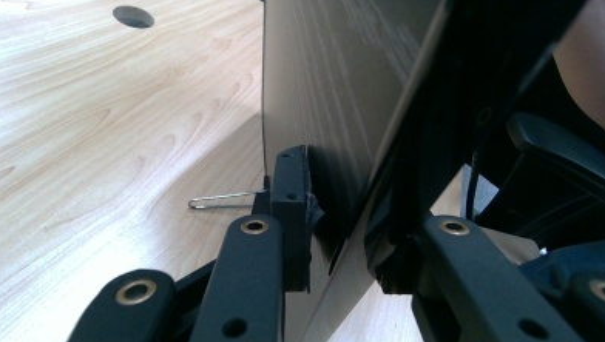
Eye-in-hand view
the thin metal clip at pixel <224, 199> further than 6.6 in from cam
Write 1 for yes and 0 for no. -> 1
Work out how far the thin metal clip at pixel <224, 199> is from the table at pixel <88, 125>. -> The distance is about 5.6 in.
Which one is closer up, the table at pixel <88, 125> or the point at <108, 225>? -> The point at <108, 225> is nearer.
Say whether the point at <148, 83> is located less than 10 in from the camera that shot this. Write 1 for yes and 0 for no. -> 0
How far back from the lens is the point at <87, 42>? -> Approximately 14.6 in.
